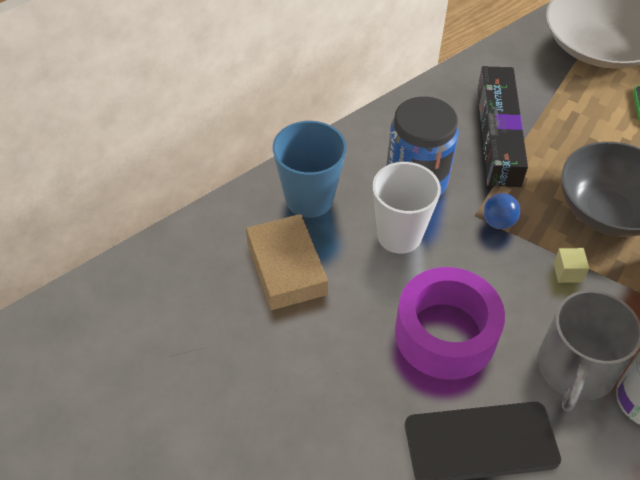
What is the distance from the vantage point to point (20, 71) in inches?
43.76

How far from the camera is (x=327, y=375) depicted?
0.84 m

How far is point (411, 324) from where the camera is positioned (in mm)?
828

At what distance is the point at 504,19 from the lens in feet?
7.97

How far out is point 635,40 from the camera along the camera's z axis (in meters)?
1.17

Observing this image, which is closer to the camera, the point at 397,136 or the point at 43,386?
the point at 43,386

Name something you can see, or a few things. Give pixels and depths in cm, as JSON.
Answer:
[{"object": "mug", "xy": [595, 338], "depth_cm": 87.1}]

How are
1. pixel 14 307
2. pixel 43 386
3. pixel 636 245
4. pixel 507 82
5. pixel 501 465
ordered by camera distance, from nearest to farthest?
pixel 501 465 < pixel 43 386 < pixel 14 307 < pixel 636 245 < pixel 507 82

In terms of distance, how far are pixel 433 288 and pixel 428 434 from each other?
159 mm

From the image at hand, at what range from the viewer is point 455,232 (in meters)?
0.96

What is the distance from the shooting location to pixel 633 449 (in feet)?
2.62

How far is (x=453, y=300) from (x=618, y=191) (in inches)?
10.93

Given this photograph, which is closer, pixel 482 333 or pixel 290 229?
pixel 482 333

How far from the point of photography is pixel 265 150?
62.83 inches

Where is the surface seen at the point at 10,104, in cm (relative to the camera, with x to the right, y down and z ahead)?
(-43.8, -19.2, 113.6)

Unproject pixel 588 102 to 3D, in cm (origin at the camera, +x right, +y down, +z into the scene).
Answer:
(36.8, -18.8, 109.9)

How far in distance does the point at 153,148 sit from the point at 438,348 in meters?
0.75

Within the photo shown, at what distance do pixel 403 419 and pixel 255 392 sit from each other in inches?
6.09
